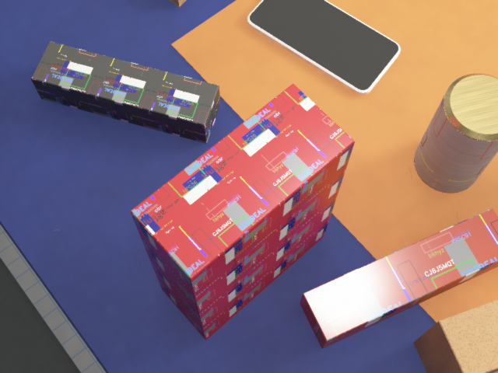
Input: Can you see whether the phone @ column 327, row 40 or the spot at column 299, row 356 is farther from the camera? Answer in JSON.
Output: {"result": "phone @ column 327, row 40"}
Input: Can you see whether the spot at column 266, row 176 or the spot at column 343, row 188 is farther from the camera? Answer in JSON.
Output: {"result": "spot at column 343, row 188"}
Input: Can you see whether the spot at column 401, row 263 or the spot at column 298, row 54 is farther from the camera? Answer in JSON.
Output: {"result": "spot at column 298, row 54"}
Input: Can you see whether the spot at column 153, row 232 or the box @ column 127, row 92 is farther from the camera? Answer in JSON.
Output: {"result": "box @ column 127, row 92"}
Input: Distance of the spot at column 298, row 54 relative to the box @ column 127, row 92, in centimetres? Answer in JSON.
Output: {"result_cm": 18.9}
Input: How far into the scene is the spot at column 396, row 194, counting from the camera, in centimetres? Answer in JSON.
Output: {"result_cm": 69.3}
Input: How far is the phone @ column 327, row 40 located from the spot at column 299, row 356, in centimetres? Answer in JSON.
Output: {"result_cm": 33.6}
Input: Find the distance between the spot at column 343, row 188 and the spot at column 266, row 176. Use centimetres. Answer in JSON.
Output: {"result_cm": 23.4}
